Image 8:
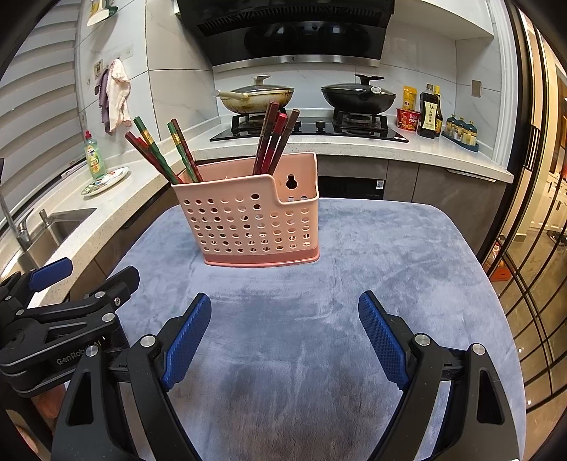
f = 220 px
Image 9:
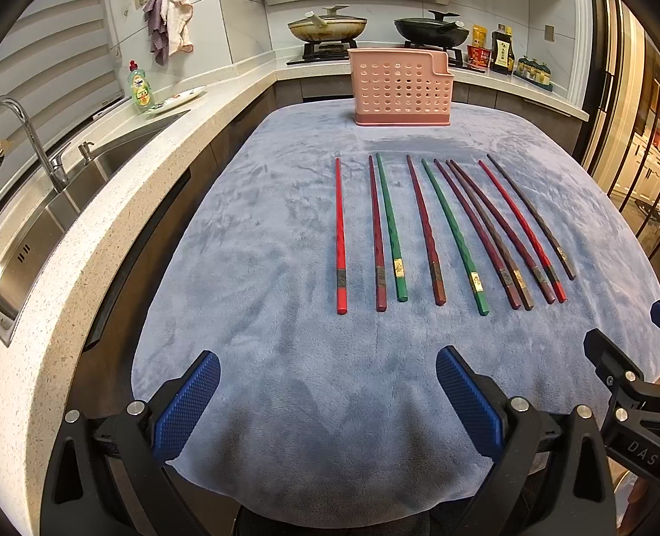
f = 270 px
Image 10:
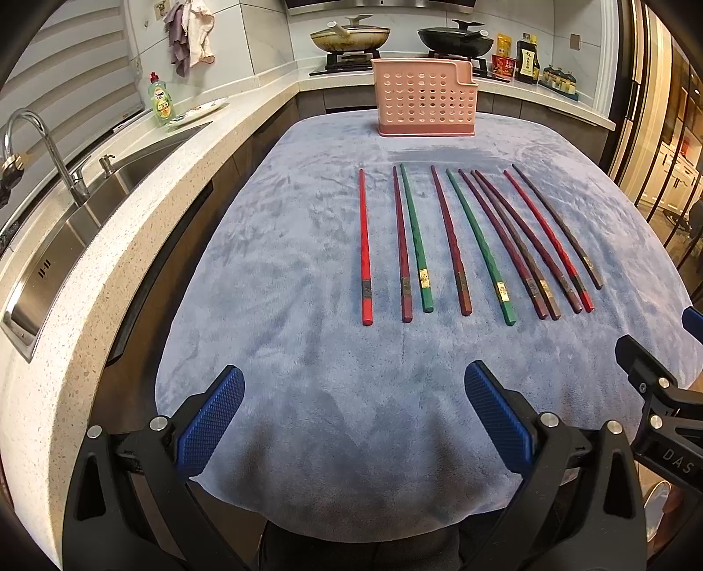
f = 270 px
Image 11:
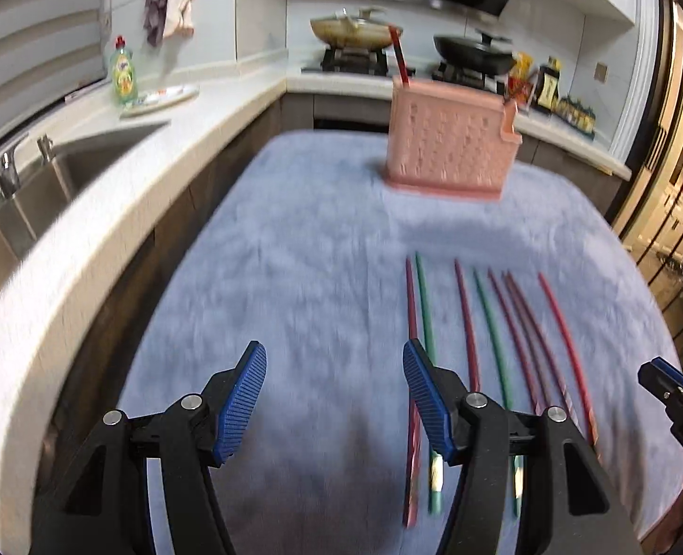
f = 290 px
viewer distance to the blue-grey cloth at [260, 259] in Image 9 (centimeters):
24.4
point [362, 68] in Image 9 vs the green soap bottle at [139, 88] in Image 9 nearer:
point [362, 68] in Image 9
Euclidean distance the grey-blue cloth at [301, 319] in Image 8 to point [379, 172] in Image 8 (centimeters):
60.4
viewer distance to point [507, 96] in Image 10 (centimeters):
64.8
